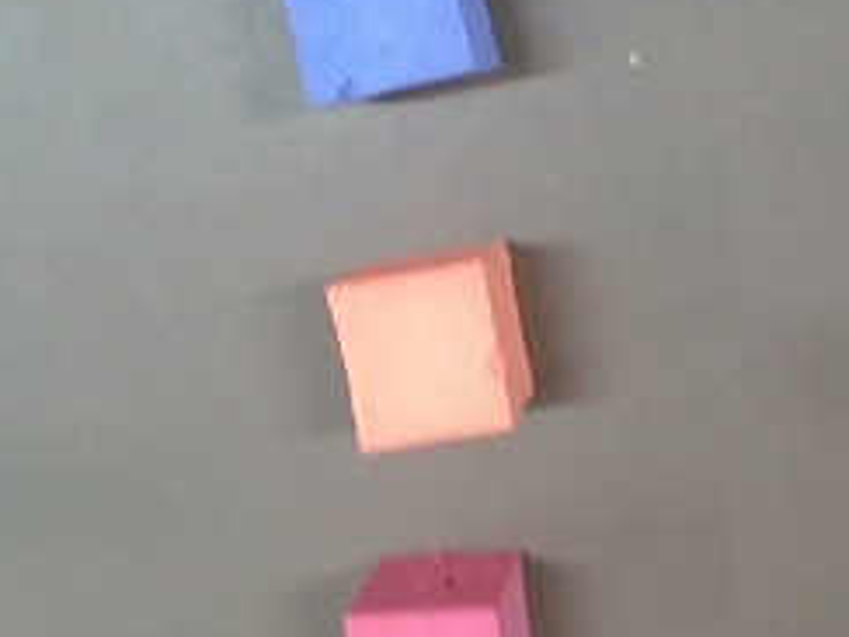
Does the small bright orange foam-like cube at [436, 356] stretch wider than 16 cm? No
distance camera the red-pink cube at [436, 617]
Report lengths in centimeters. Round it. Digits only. 51
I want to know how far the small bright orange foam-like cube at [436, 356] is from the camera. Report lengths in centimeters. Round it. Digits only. 50
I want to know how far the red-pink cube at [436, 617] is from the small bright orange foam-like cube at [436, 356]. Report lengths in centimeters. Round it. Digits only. 10
